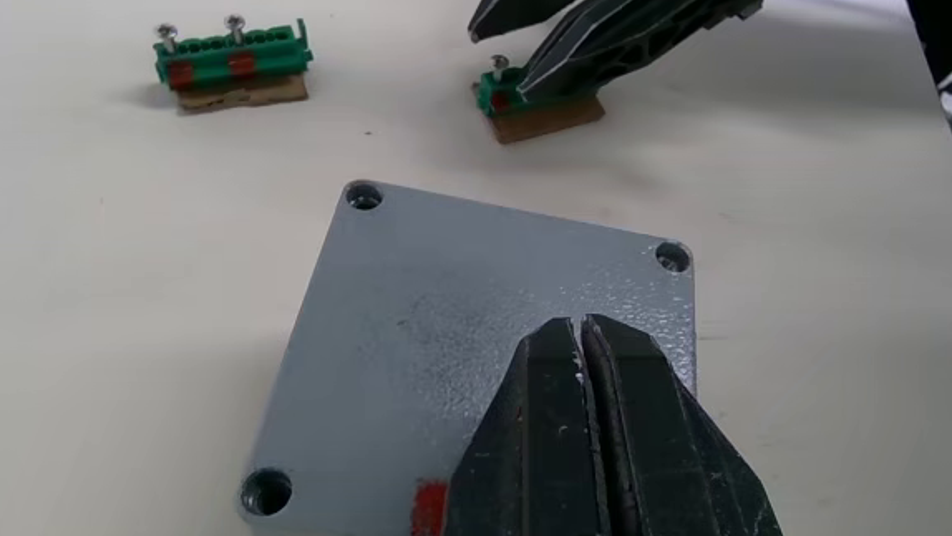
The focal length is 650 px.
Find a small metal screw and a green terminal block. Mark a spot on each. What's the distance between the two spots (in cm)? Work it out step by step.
Small metal screw: pixel (234, 22), depth ≈ 20.5 cm
Green terminal block: pixel (214, 62), depth ≈ 20.7 cm
Gap across the image ≈ 1.4 cm
Depth gap = 20.7 - 20.5 = 0.2 cm
Straight-line distance = √(gap across the image² + depth gap²) = √(1.4² + 0.2²) = 1.4 cm
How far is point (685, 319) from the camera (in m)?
0.127
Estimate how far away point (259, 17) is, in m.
0.253
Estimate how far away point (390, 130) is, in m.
0.227
